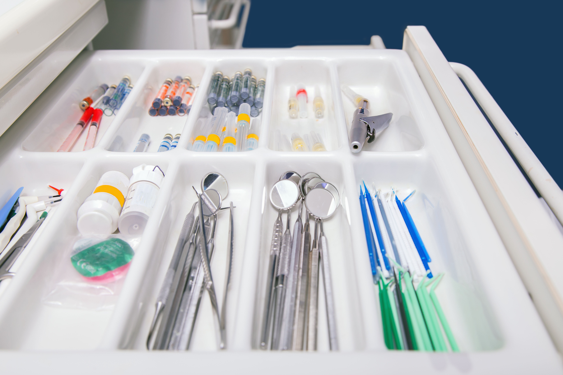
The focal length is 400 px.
How far off is the silvery metal instrument shaft at column 209, row 271 from whoever took this picture? No need to be exact.
Answer: 26 cm
distance the white plastic bottle at column 140, row 199 and the silvery metal instrument shaft at column 209, row 271
No need to be exact.
Answer: 8 cm
